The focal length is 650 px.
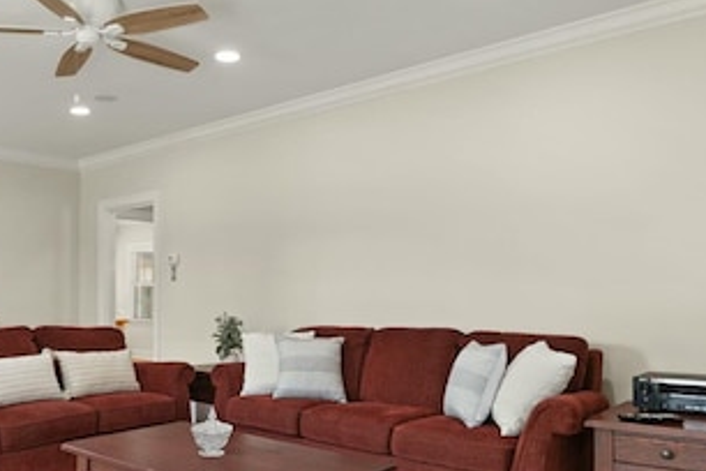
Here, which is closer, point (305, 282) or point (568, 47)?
point (568, 47)

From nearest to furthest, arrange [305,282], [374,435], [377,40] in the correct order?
[374,435] < [377,40] < [305,282]

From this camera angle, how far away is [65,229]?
6.81 metres

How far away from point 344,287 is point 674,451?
8.15 feet

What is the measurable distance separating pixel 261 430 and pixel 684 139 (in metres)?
2.76

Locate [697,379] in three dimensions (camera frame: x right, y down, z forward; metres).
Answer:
(1.51, 0.66, 3.11)

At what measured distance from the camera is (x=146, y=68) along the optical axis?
4288 millimetres

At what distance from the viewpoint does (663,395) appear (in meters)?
3.16

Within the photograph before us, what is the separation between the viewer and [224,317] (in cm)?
546

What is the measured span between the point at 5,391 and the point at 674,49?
4.06 metres

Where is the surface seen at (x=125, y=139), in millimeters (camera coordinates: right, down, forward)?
(-2206, -909, 6140)

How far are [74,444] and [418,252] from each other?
100 inches

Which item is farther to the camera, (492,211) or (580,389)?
(492,211)

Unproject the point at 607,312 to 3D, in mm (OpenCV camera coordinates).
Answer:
(1357, 443, 3771)

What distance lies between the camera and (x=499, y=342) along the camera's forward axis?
378 centimetres

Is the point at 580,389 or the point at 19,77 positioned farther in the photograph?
the point at 19,77

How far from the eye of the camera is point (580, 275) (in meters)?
3.87

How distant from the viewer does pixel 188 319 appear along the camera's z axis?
19.1 feet

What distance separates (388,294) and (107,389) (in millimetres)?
2014

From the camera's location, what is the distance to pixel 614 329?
374 centimetres

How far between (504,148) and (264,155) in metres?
2.01

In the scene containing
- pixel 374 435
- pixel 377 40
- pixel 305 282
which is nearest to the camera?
pixel 374 435

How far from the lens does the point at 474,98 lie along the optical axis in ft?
14.3
